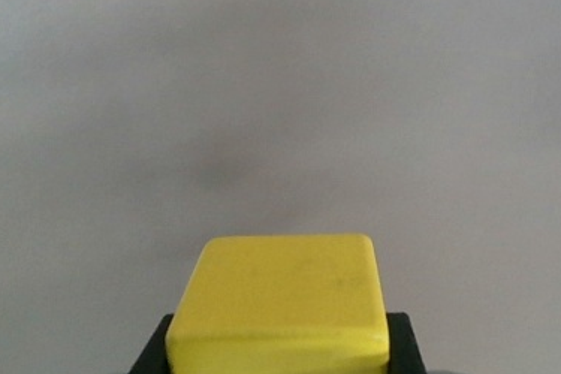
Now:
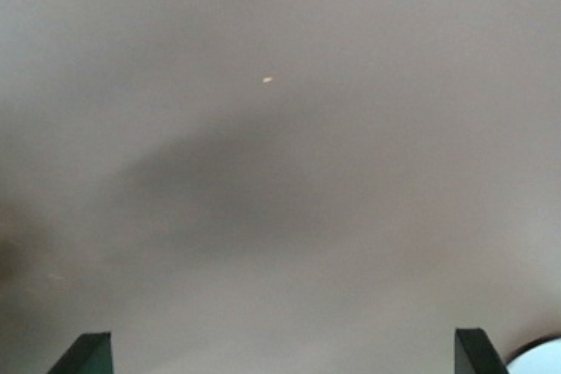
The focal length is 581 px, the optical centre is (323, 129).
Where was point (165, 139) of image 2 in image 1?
[43, 293]
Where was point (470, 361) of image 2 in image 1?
on the gripper
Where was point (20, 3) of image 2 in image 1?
out of view
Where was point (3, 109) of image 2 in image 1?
out of view
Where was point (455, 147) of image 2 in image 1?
out of view
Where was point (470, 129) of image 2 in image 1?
out of view
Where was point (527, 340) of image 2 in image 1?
out of view
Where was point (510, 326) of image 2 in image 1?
out of view
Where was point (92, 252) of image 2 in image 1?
out of view
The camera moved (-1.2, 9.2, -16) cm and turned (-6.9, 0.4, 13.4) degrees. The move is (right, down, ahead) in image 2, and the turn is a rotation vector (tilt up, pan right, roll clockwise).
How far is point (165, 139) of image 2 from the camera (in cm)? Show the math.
Same point in image 1: (43, 293)
Lens distortion: small
With the camera's turn undone = (43, 293) rotated by (6.9, -0.4, -13.4) degrees = (84, 279)
Parallax in y = 279 - 139 = 140 px
Pixels from centre = 279 - 129 = 150 px
Depth = (focal length * move down - pixels from centre * move ahead) / parallax = (581 * 9.2 - 150 * (-16)) / 140 = (5345.2 - (-2400)) / 140 = 7745.2 / 140 = 55.3 cm
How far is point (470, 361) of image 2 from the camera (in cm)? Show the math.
Same point in image 1: it moves with the camera, so can't triangulate
Estimated depth: about 13.9 cm
